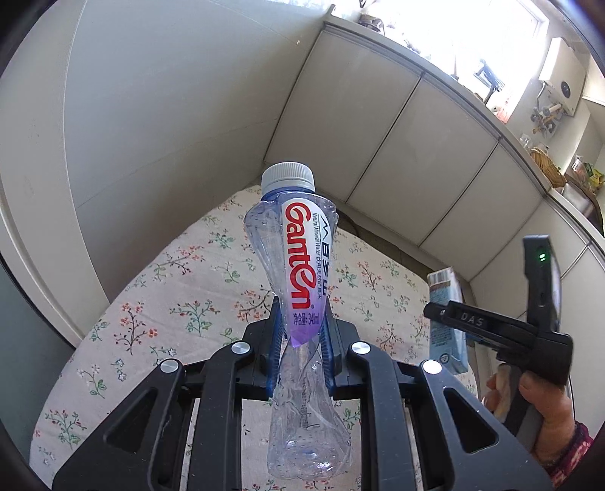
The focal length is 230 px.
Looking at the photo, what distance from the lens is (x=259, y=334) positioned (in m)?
0.08

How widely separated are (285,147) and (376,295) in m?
0.74

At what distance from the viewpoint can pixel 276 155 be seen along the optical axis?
3.036 ft

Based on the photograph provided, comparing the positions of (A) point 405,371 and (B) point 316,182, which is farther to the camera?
(B) point 316,182

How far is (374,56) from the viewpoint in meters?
0.58

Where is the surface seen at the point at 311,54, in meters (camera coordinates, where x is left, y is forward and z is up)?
(-0.033, 0.632, 0.697)

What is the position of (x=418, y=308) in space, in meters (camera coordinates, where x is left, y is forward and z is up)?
(-0.223, 0.394, -0.116)

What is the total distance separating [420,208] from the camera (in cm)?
88.0

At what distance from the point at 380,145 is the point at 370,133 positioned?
58 millimetres

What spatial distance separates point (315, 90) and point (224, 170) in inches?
17.79

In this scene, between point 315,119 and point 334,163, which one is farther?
point 334,163

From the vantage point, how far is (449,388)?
50mm

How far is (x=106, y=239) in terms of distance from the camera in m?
0.29

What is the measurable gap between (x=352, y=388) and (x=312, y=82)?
91.0 cm

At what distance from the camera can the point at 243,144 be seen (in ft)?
2.21

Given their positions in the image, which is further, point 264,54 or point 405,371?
point 264,54

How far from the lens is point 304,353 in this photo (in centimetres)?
9.0

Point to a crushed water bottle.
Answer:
[299, 287]
